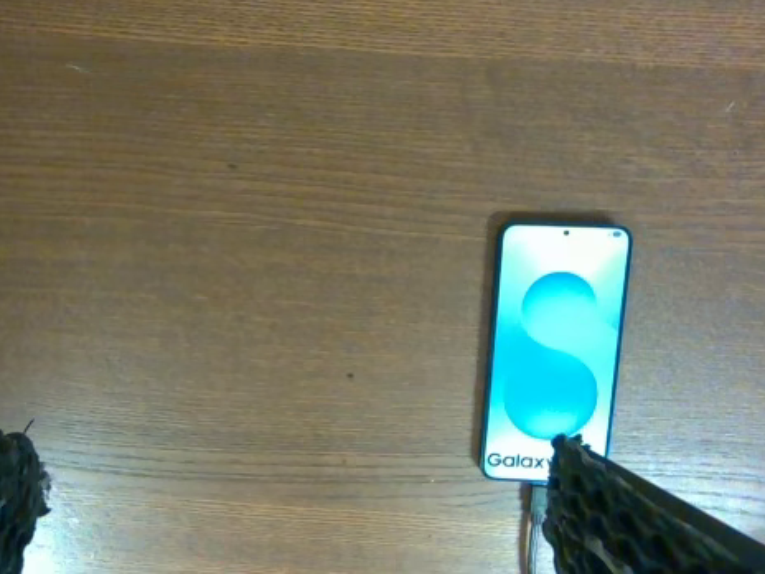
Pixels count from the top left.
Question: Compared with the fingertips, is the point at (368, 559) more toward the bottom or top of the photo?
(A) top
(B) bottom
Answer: B

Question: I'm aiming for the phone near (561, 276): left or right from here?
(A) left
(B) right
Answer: B

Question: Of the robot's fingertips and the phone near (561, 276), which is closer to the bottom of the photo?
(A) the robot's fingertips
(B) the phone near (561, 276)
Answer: A

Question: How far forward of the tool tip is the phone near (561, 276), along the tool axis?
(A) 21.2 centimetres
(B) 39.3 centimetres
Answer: A

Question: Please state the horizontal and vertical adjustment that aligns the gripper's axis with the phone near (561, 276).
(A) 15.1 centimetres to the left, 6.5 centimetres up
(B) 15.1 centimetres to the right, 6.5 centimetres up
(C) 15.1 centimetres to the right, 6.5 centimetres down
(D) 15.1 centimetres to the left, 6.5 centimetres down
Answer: C

